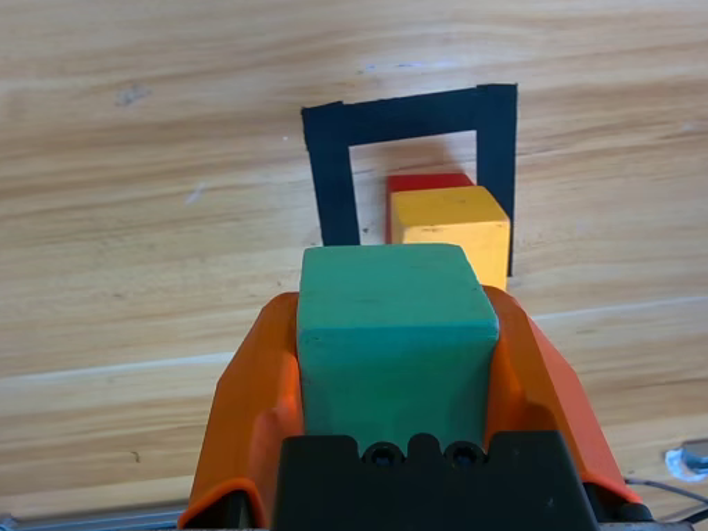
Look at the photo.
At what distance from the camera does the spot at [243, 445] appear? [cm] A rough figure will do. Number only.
9
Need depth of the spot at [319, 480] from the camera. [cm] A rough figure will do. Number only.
7
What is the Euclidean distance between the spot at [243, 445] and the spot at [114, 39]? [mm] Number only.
219
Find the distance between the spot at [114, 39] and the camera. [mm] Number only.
242
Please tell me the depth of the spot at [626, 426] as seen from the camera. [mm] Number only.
353
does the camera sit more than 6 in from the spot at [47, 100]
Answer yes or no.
yes
